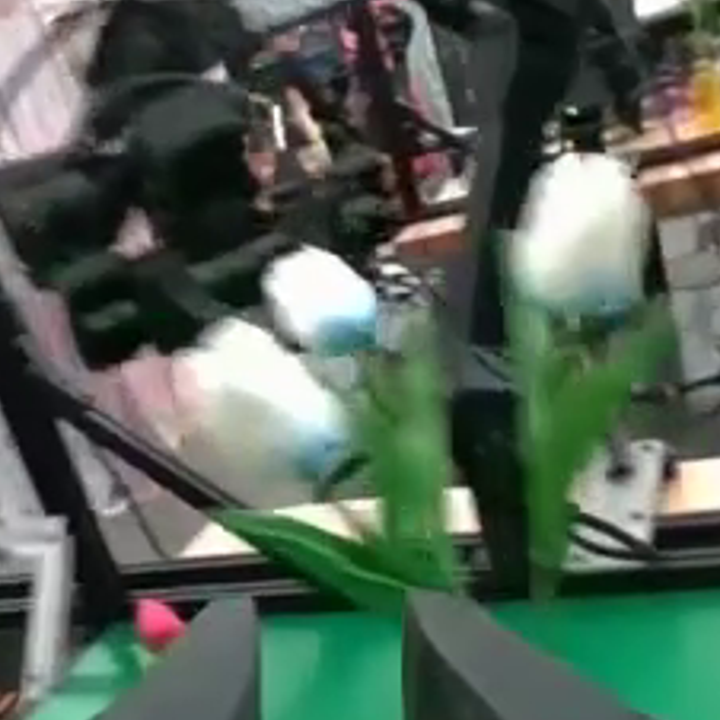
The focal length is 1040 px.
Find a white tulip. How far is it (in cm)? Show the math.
Location: (587, 221)
Edges: (569, 312), (591, 158)
Apparent size = sqrt((591 - 569)^2 + (312 - 158)^2) = 156 px
Actual size: about 4.6 cm
Depth = focal length * actual size / apparent size = 1040 * 4.6 / 156 = 30.7 cm
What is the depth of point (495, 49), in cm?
62.6
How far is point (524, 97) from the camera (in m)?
0.625
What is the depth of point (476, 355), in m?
0.668
